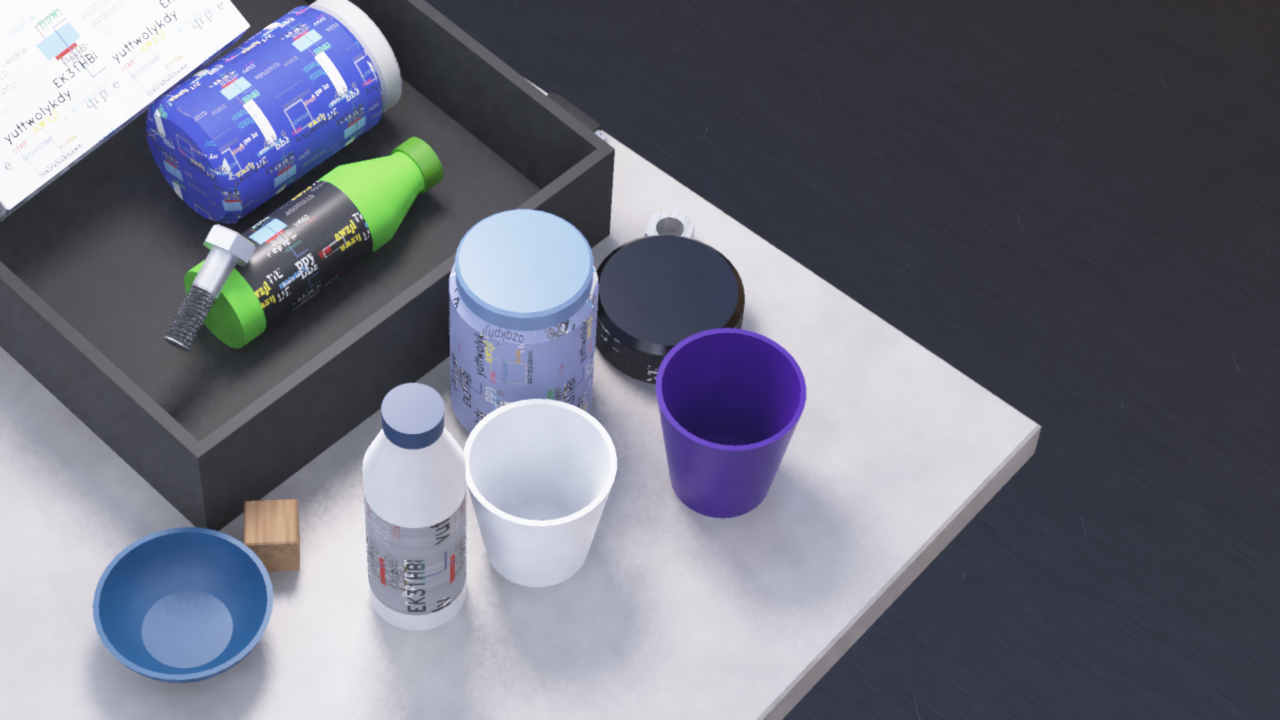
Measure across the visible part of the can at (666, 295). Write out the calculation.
Real size: about 8.7 cm
Edge pixels: (595, 341), (725, 258)
Apparent size = sqrt((725 - 595)^2 + (341 - 258)^2) = 154 px
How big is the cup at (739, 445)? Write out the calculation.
Real size: about 9.9 cm
Edge pixels: (721, 328), (750, 510)
Apparent size = sqrt((750 - 721)^2 + (510 - 328)^2) = 184 px
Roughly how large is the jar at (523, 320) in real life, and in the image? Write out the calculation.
Real size: about 9.9 cm
Edge pixels: (522, 210), (524, 399)
Apparent size = sqrt((524 - 522)^2 + (399 - 210)^2) = 189 px
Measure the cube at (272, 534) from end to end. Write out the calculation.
Real size: about 3.7 cm
Edge pixels: (272, 500), (272, 570)
Apparent size = 570 - 500 = 70 px
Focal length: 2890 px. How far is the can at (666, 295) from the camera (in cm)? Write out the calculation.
Distance = focal length * real size / apparent size = 2890 * 8.7 / 154 = 163.3 cm
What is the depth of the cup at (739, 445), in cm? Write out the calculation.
Distance = focal length * real size / apparent size = 2890 * 9.9 / 184 = 155.5 cm
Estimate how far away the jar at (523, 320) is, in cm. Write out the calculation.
Distance = focal length * real size / apparent size = 2890 * 9.9 / 189 = 151.4 cm
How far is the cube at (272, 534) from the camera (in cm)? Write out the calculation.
Distance = focal length * real size / apparent size = 2890 * 3.7 / 70 = 152.8 cm
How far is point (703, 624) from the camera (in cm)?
150.3
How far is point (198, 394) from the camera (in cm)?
157.1
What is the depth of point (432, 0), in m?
3.051
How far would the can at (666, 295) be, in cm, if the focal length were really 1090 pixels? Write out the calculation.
Distance = focal length * real size / apparent size = 1090 * 8.7 / 154 = 61.6 cm
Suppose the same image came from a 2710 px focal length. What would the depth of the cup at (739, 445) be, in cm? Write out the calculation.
Distance = focal length * real size / apparent size = 2710 * 9.9 / 184 = 145.8 cm
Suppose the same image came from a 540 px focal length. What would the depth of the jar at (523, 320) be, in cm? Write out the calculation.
Distance = focal length * real size / apparent size = 540 * 9.9 / 189 = 28.3 cm
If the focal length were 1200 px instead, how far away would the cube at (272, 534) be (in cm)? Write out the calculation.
Distance = focal length * real size / apparent size = 1200 * 3.7 / 70 = 63.4 cm
